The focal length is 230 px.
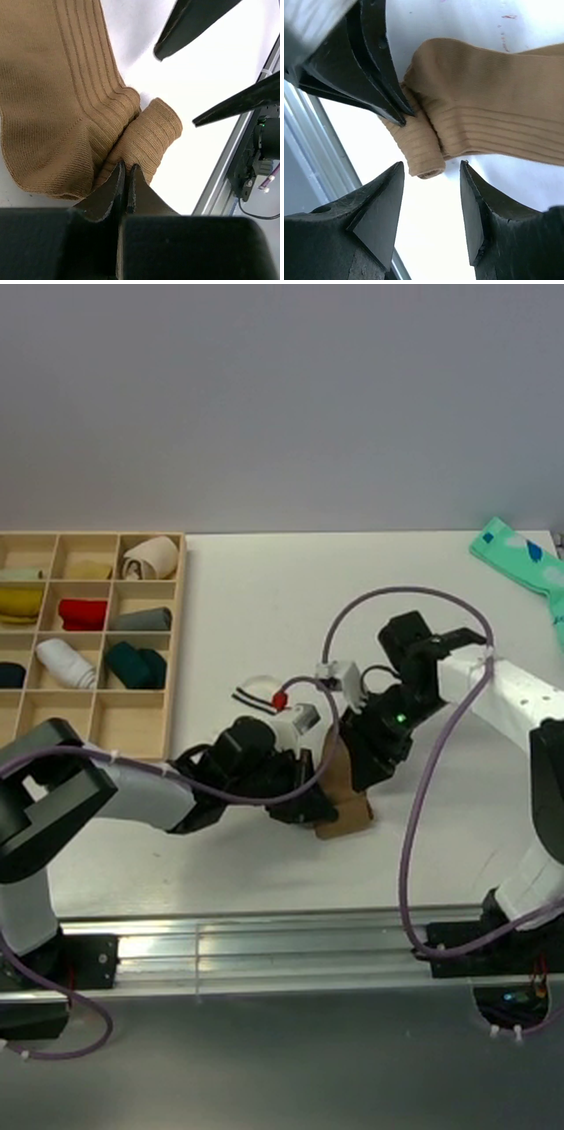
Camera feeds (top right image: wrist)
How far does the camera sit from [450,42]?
0.163m

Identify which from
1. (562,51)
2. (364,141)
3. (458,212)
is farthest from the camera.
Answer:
(364,141)

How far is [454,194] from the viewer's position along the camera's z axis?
0.742 feet

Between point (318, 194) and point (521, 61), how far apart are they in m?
0.326

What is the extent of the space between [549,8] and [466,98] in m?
0.078

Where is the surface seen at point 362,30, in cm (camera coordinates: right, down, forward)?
(-2.7, -4.9, 10.3)

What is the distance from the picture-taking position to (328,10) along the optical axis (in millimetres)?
76

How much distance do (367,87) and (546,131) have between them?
0.123 meters

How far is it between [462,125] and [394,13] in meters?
0.108

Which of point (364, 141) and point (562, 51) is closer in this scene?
point (562, 51)

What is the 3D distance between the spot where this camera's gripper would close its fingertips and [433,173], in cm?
4.4

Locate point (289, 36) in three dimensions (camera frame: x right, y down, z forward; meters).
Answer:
(-0.043, -0.033, 0.075)

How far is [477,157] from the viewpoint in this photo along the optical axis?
0.198m

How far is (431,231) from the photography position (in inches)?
10.36

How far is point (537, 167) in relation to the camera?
0.174 meters

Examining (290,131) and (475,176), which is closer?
(475,176)

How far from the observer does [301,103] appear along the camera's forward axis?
294 mm

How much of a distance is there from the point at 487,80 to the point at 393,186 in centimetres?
10.1

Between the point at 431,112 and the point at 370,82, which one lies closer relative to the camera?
the point at 370,82

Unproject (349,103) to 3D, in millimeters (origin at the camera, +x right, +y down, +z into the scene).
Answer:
(-55, -28, 174)

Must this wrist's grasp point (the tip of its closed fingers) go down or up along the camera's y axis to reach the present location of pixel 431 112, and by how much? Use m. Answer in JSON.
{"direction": "up", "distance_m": 0.040}

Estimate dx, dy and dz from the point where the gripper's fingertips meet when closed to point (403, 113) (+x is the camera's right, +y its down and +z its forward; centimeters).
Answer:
(-2.1, -3.9, 3.3)

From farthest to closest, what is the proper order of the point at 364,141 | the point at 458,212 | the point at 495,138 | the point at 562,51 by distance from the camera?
1. the point at 364,141
2. the point at 458,212
3. the point at 495,138
4. the point at 562,51

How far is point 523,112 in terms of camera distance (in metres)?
0.161

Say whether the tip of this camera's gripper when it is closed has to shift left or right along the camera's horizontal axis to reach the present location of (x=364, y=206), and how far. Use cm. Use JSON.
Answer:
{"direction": "left", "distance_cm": 2.6}

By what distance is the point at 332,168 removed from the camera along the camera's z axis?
1.025 ft

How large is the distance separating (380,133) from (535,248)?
0.723ft
